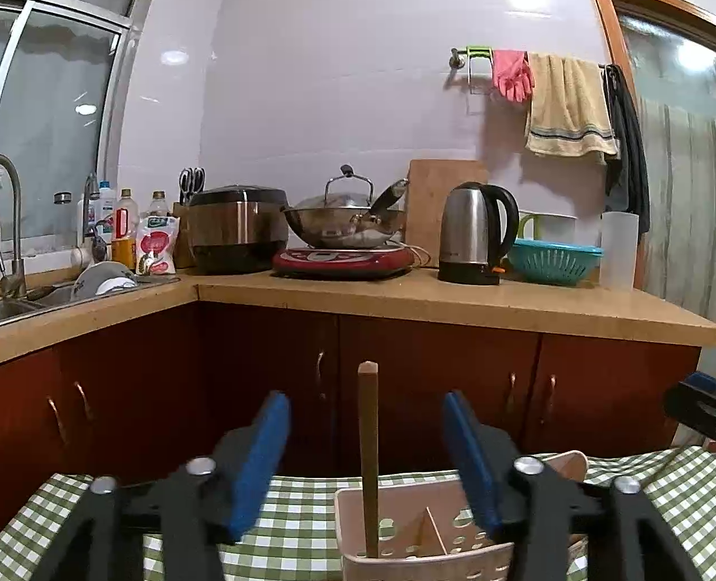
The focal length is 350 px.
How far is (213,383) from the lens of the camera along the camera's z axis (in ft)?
2.56

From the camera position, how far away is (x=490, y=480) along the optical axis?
70 mm

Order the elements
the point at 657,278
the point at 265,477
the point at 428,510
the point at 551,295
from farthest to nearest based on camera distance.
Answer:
the point at 657,278 > the point at 551,295 > the point at 428,510 > the point at 265,477

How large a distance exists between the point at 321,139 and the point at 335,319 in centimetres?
81.4

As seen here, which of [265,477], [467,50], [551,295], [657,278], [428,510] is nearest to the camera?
[265,477]

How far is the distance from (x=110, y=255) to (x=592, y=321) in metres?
1.22

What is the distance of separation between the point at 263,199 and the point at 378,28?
0.83 m

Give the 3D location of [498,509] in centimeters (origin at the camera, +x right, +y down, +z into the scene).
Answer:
(3.1, 4.8, 6.1)

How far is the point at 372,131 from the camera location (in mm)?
1119

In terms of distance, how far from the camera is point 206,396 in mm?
780

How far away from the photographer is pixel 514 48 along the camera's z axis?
90.0 cm

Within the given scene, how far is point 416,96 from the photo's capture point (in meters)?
1.05

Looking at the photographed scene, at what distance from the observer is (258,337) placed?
0.71m

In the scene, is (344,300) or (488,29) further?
(488,29)

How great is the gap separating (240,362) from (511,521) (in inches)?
29.53

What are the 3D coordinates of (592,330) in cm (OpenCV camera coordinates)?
(38.3, 6.0, 47.6)

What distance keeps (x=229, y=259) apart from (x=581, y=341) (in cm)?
80.9

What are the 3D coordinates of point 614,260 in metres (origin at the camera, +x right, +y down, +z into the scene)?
(0.668, -0.091, 0.734)

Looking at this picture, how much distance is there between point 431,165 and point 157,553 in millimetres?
1142

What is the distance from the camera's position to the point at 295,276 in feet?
2.63

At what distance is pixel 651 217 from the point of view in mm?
1024

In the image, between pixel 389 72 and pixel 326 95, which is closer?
pixel 389 72

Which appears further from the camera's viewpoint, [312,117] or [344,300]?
[312,117]
